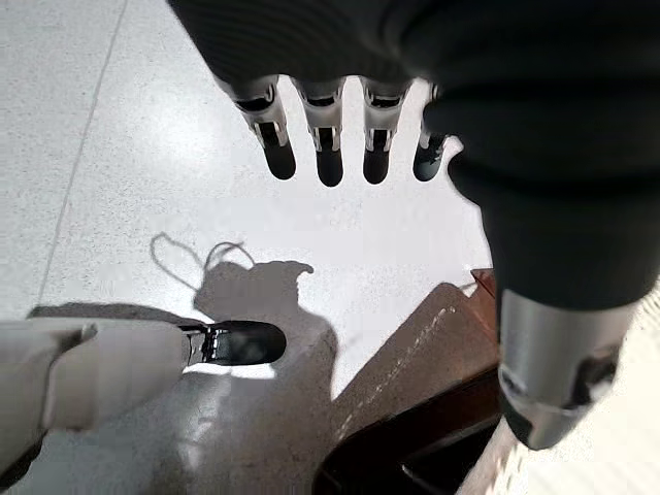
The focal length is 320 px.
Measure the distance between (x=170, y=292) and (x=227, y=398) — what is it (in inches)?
7.29

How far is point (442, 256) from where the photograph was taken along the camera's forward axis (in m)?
0.65

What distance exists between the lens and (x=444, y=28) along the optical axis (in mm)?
51

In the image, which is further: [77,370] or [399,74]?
[77,370]

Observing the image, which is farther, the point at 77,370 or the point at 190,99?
the point at 190,99

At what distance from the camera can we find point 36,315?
43.8cm

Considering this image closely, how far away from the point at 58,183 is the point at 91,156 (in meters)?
0.06

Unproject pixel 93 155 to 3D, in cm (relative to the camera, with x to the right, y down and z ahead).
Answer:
(-36.9, -16.8, 49.0)

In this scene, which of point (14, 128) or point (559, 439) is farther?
point (14, 128)

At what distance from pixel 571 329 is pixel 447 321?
59.1cm

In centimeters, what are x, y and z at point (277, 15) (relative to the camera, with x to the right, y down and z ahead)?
(-1.2, -4.9, 6.3)

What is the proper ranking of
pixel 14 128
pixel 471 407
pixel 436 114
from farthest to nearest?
pixel 14 128
pixel 471 407
pixel 436 114

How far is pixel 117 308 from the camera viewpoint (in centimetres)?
47.1

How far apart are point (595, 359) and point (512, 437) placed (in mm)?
150

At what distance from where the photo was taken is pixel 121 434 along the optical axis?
0.45 m

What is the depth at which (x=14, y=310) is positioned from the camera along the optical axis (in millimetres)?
431

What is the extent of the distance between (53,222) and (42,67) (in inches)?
9.65

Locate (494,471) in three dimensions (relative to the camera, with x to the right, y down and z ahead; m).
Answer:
(0.087, 0.114, 0.179)

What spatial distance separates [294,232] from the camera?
1.851ft

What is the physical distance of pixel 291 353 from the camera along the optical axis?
1.752ft

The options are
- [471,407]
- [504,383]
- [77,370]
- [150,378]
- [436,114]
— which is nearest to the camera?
[436,114]

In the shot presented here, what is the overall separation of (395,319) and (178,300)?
1.201 ft

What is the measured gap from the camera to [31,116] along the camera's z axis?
1.551ft
